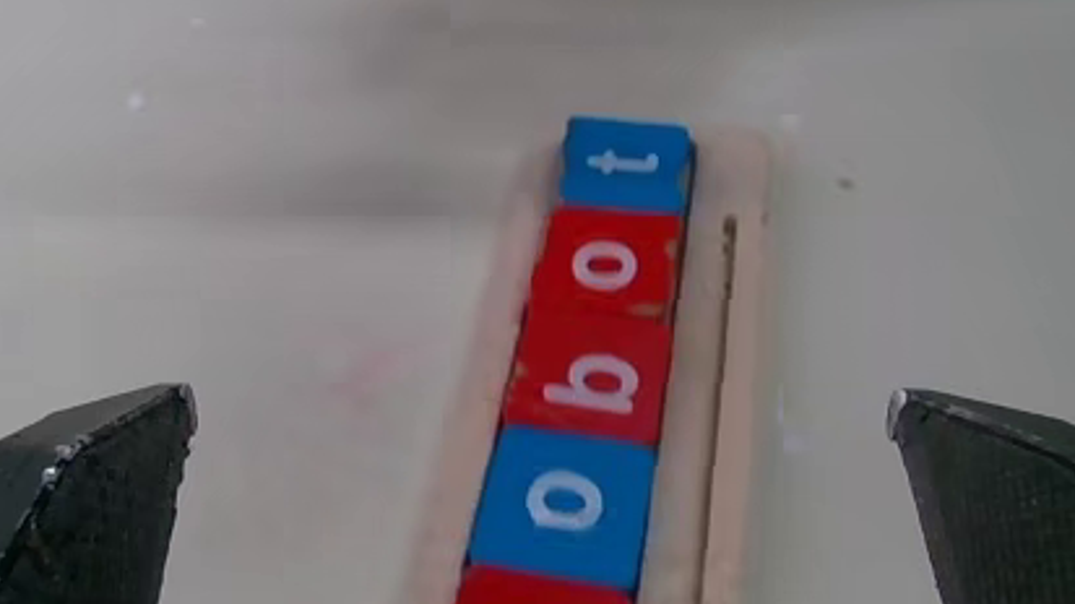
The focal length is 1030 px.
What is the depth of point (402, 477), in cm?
20.6
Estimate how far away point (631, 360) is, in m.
0.212
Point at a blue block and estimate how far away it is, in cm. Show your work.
Position in the image: (563, 503)
Edge pixels: (482, 492), (646, 519)
Size in the image = sqrt((646 - 482)^2 + (519 - 492)^2) = 166 px
True size ≈ 3.1 cm
Depth = focal length * true size / size in the image = 1030 * 3.1 / 166 = 19.2 cm
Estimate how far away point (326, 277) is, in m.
0.242
